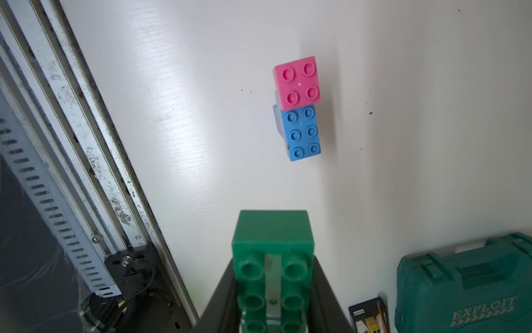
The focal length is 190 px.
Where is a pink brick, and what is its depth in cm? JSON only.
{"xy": [298, 82], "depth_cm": 15.8}
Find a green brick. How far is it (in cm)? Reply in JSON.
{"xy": [273, 259], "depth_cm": 7.5}
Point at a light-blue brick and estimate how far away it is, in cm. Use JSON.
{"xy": [303, 134], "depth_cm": 17.9}
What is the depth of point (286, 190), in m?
0.279
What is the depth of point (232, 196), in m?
0.273
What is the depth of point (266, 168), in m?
0.265
